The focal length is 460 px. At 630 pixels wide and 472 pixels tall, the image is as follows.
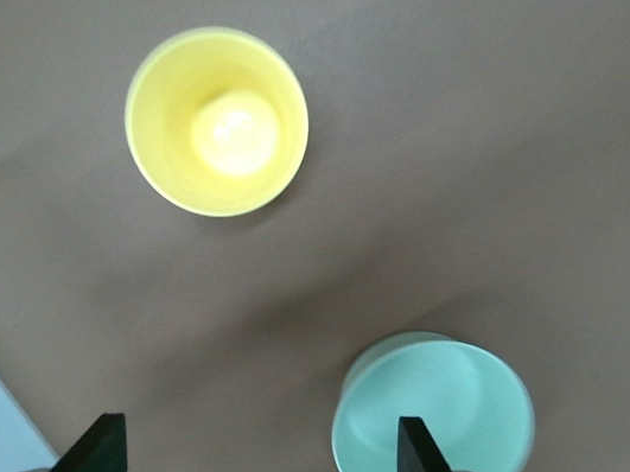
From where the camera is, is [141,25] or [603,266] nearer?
[141,25]

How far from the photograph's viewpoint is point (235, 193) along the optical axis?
244mm

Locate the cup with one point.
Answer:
(215,121)

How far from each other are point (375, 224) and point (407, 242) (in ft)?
0.077

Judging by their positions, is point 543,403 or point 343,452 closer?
point 343,452

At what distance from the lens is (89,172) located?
0.876 ft

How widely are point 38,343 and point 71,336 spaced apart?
0.022m

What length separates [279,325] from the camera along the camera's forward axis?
0.293 metres

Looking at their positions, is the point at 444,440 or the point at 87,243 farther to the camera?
the point at 444,440

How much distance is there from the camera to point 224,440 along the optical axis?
304 millimetres

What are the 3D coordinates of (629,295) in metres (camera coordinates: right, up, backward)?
(0.207, -0.040, -0.309)

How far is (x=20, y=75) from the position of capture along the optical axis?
0.255m

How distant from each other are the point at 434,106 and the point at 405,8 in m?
0.057

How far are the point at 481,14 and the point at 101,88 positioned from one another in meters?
0.222

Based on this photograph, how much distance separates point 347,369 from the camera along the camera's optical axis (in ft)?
0.992

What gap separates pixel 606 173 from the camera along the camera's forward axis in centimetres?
29.3

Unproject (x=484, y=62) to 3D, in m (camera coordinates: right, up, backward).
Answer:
(0.099, 0.101, -0.275)

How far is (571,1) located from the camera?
0.897ft

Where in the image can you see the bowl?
[433,419]
